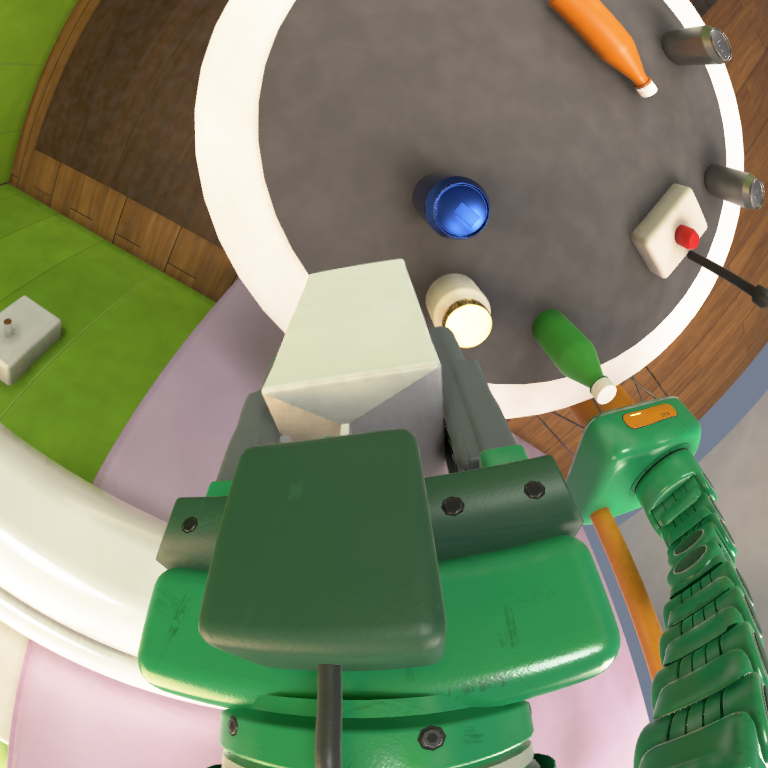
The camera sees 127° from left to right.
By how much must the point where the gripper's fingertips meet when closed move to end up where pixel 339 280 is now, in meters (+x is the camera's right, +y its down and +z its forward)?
(-0.013, -0.043, 0.009)

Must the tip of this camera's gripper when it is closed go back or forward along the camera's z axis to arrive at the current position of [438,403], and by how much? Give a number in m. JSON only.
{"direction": "back", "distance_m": 0.054}

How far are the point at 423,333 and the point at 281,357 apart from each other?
4.8 cm

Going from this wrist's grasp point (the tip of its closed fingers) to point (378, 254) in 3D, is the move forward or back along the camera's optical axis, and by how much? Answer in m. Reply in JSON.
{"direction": "forward", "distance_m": 0.263}

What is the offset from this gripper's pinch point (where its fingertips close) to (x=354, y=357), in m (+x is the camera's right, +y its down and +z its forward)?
(0.000, 0.001, -0.052)

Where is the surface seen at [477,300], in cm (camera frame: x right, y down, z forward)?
(11.2, -10.0, 39.8)

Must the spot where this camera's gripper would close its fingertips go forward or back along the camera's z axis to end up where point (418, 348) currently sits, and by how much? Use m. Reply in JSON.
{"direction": "back", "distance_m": 0.053}

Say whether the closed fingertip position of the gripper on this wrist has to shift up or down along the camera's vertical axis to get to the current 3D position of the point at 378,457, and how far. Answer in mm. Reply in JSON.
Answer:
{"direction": "down", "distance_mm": 20}

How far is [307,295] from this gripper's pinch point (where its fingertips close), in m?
0.04

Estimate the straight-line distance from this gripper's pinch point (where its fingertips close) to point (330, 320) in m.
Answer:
0.03

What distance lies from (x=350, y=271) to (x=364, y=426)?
4.48 inches

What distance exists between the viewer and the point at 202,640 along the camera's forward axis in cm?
4.6

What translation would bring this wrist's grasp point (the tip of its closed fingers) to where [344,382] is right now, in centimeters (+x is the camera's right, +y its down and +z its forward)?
(-0.2, 0.9, -6.0)

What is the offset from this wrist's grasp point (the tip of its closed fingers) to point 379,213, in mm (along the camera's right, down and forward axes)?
(3, -199, 231)

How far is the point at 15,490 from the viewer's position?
17.4cm

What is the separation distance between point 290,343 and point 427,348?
0.05m

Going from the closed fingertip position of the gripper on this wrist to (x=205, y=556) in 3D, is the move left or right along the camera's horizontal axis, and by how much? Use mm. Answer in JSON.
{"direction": "left", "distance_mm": 30}

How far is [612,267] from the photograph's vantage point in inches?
17.15

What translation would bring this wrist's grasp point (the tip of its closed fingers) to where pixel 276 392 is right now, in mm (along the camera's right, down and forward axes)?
(-23, 11, -59)

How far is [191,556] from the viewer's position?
0.204 feet
